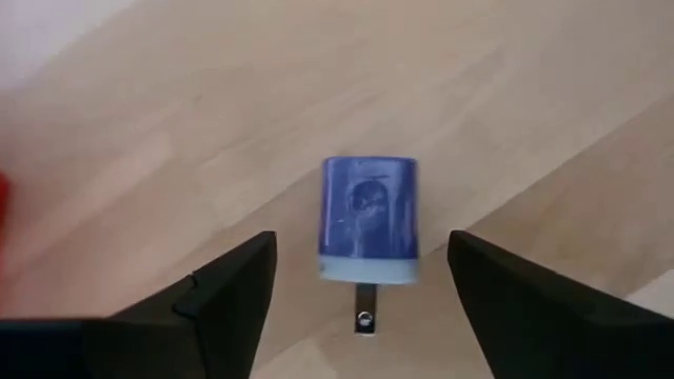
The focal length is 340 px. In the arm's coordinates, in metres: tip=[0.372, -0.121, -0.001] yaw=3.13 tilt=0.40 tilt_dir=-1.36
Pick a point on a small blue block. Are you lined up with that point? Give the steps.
Small blue block: at (369, 220)
Where the gripper would land: (368, 244)
Offset right in the image ≈ 0.000 m
Offset up in the image ≈ 0.009 m
Image right, in the arm's axes = (cos(yaw), sin(yaw)) = (cos(3.13), sin(3.13)) = (-1.000, 0.012)
Image up, in the arm's axes = (-sin(yaw), cos(yaw)) = (-0.012, -1.000)
Move = offset right × image right + offset up × image up = 0.000 × (-1.000, 0.012) + 0.009 × (-0.012, -1.000) = (0.000, -0.009) m
Target = tip + move = (0.372, -0.121) + (0.000, -0.009) = (0.372, -0.130) m
Distance to move = √(0.000² + (-0.009)²) = 0.009 m
Lined up (within 0.02 m)? 0.009 < 0.02, so yes
